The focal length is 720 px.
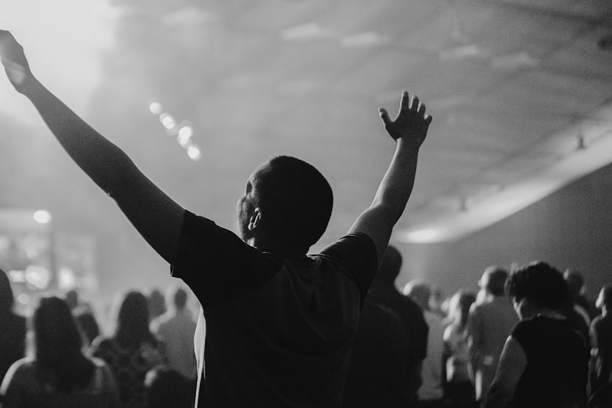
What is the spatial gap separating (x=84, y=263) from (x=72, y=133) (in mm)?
18168

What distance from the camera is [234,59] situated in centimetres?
1108

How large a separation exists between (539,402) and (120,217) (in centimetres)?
1696

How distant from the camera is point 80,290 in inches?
678

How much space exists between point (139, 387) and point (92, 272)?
1528 centimetres

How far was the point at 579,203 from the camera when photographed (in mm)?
12936

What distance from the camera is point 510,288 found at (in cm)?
313

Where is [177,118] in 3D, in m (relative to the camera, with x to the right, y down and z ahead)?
(-2.39, -1.59, 13.38)

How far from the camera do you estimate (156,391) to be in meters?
3.79

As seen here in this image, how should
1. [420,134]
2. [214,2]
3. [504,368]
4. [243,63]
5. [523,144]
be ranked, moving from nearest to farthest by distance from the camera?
1. [420,134]
2. [504,368]
3. [214,2]
4. [243,63]
5. [523,144]

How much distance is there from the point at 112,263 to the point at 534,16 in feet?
42.0

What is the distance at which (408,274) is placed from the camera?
1630 centimetres

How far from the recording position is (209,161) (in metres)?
15.9

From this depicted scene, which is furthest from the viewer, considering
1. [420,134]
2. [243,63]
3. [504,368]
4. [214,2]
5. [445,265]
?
[445,265]

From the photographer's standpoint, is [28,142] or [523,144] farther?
[28,142]

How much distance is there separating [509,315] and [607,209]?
839 cm

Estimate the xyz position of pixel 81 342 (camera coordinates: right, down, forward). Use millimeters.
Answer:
(-947, 585, 3008)

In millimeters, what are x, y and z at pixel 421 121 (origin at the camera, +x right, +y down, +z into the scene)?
(276, -198, 1737)

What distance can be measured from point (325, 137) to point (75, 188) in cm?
768

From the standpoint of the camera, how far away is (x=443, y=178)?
15.3m

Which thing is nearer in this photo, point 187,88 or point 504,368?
point 504,368

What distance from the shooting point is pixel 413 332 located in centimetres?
355
